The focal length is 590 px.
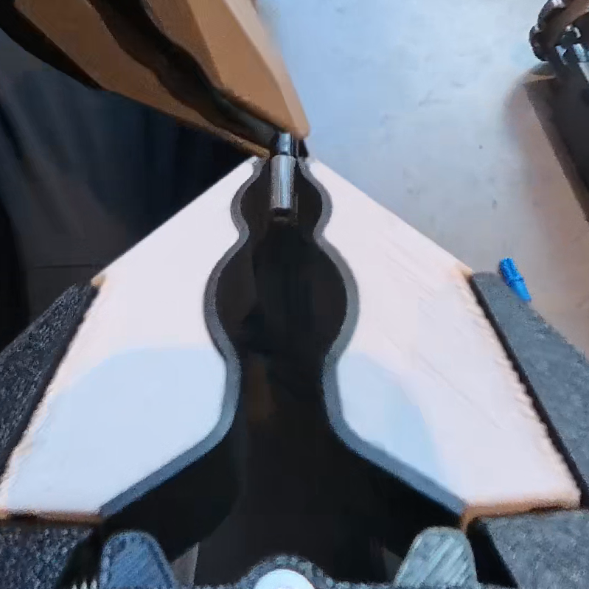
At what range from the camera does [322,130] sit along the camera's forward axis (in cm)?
22.0

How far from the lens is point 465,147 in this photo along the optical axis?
0.214 meters

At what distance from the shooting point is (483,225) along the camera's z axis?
0.203 m

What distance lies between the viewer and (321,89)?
227mm
